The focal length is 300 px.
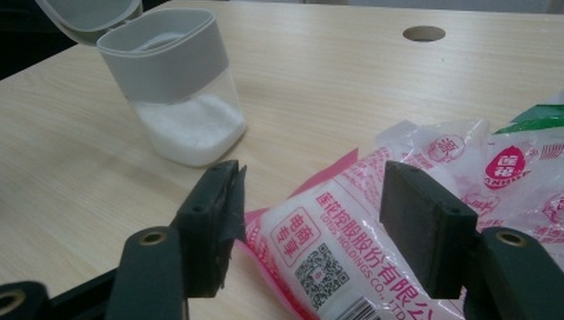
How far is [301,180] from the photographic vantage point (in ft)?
0.76

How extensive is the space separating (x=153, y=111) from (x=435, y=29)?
35.4 cm

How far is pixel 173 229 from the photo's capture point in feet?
0.22

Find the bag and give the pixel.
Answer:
[378,203]

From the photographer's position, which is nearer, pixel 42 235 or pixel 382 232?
pixel 382 232

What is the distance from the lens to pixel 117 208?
9.37 inches

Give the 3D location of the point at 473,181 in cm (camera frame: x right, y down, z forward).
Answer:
(11.0, 1.2, 17.1)

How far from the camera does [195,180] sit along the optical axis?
0.813ft

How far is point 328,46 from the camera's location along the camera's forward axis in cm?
38.6

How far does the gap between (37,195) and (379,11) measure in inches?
18.72

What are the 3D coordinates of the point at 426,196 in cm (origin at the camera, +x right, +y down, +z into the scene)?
(3.6, 0.9, 7.5)

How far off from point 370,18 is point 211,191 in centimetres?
43.5

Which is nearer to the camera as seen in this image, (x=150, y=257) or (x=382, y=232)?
(x=150, y=257)

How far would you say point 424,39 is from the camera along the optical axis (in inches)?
14.38

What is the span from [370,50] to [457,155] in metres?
0.24

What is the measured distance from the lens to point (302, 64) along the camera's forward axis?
0.36m

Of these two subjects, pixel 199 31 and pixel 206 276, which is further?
pixel 199 31

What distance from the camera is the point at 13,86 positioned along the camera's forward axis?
44.9 cm
